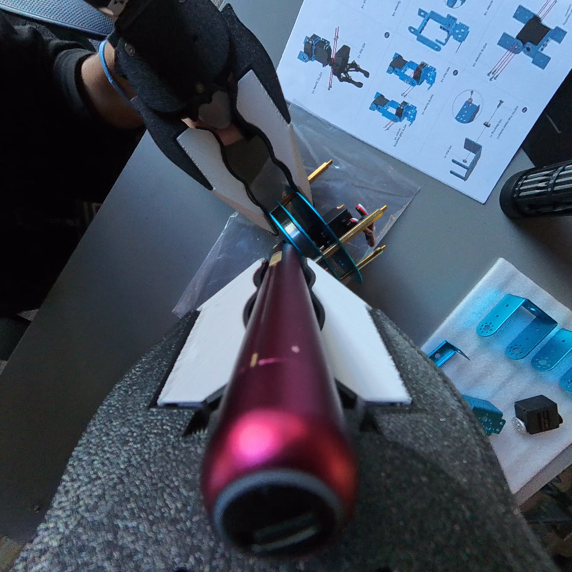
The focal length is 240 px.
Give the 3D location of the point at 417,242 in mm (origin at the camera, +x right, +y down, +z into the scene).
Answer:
(165, -55, 301)

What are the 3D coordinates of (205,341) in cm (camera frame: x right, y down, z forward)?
(-2.7, 1.9, 8.0)

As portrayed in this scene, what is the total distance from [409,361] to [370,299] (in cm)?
25.4

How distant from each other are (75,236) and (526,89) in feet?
2.093

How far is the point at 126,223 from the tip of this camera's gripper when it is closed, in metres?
0.252

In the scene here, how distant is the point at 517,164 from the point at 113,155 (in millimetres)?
579

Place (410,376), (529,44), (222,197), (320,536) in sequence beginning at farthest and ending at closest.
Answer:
(529,44)
(222,197)
(410,376)
(320,536)

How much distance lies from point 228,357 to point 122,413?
29 millimetres

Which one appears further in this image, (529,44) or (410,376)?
(529,44)

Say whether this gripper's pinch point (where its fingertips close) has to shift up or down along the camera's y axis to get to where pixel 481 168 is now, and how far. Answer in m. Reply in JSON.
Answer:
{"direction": "up", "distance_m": 0.123}

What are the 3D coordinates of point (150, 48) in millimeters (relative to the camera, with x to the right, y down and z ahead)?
(-85, -149, 150)

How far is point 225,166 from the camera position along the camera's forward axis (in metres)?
0.183

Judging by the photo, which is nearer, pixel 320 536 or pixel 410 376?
pixel 320 536

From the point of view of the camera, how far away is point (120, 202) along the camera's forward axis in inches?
11.49

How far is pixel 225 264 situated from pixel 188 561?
11.24 inches

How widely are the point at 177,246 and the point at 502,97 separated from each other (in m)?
0.410

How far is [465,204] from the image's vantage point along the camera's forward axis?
0.292 meters

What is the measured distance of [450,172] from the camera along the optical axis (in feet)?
0.933

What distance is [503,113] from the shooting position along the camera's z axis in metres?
0.270

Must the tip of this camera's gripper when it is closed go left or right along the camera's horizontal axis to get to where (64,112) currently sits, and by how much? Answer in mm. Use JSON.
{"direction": "left", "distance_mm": 281}

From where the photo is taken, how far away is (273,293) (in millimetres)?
83

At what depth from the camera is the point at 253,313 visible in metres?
0.078

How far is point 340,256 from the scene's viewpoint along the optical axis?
0.211 metres

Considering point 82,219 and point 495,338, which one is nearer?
point 495,338

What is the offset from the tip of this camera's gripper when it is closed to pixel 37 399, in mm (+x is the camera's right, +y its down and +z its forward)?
(-356, 179, 193)

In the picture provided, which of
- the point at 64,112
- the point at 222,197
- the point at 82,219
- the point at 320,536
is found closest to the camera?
the point at 320,536

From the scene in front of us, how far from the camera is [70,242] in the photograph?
391mm
